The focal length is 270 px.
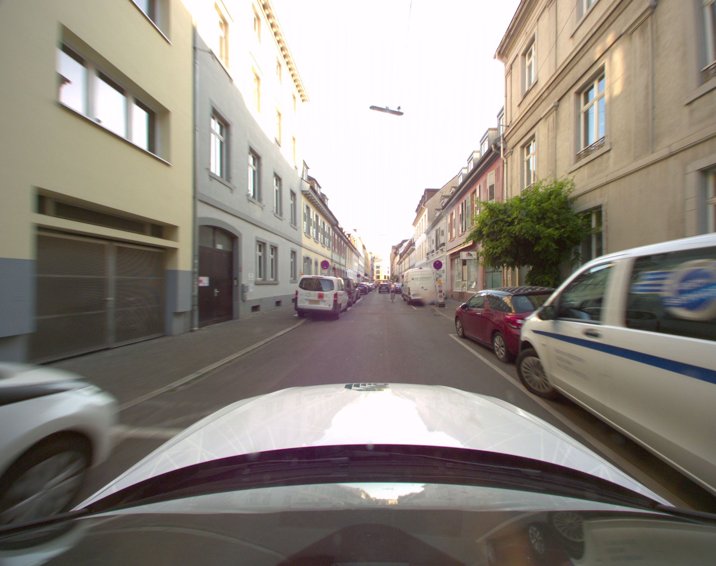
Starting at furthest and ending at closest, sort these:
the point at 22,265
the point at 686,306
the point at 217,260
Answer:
the point at 217,260 > the point at 22,265 > the point at 686,306

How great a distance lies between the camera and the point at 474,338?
6877 millimetres

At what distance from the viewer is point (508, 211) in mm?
8443

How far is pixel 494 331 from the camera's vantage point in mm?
5793

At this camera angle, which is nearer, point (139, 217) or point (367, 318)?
point (139, 217)

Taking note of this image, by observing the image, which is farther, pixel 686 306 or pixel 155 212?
pixel 155 212

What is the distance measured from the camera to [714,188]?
16.6 feet

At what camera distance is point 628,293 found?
2128 millimetres

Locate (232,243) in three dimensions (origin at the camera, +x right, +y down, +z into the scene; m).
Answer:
(-5.20, -1.48, 10.69)

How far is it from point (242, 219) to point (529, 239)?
1052 cm

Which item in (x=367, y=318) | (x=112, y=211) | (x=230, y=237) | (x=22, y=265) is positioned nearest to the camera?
(x=22, y=265)

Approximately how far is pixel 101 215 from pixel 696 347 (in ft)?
28.6

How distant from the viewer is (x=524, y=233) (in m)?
7.77

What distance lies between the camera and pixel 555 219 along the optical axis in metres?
7.60

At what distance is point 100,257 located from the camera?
218 inches

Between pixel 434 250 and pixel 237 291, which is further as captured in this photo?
pixel 434 250

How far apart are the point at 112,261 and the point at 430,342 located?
7.62m

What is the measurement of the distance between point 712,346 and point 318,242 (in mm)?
23324

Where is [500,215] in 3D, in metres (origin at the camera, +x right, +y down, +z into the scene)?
(4.45, -2.10, 8.65)

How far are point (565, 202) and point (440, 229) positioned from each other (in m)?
17.3

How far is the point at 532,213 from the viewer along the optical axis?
7.67m

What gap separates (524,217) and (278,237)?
11600 millimetres

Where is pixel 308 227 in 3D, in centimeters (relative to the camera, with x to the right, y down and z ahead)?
(-428, -418, 2108)
